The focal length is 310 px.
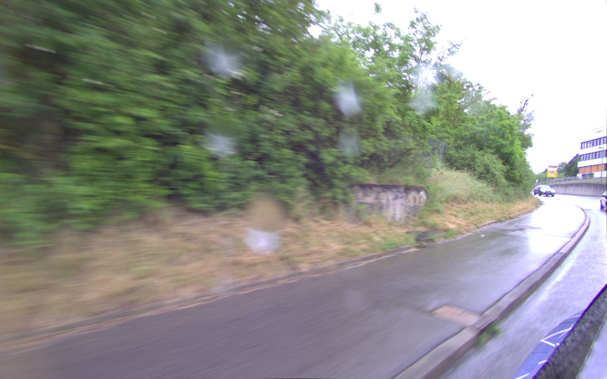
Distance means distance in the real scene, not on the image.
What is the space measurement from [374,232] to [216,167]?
383cm

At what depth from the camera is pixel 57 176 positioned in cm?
383

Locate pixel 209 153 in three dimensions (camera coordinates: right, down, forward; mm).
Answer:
(-1371, -467, 4790)

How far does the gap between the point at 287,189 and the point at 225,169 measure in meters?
1.37

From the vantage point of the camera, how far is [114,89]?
3.75 meters

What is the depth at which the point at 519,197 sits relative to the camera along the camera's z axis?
758 inches

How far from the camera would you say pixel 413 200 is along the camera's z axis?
31.7 ft

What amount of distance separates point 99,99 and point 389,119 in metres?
8.32

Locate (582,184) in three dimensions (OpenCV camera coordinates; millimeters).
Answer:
(53224, -178, 58925)

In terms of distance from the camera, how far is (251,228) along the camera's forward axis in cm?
512

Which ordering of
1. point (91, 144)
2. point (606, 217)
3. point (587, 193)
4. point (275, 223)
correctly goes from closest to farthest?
point (91, 144), point (275, 223), point (606, 217), point (587, 193)

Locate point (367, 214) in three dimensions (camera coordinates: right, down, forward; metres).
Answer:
(1.68, 0.67, 7.70)

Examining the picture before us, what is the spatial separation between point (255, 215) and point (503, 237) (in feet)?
22.3

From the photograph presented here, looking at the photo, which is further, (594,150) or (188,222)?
(594,150)

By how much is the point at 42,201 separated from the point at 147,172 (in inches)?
45.9

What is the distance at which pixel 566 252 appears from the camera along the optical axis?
6724 mm

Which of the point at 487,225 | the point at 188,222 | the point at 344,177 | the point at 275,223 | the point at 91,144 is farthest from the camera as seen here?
the point at 487,225

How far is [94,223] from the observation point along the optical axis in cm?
381

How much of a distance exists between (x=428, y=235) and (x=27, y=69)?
314 inches

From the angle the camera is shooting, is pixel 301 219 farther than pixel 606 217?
No

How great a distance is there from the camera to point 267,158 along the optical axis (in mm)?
5834

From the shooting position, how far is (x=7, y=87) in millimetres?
3378
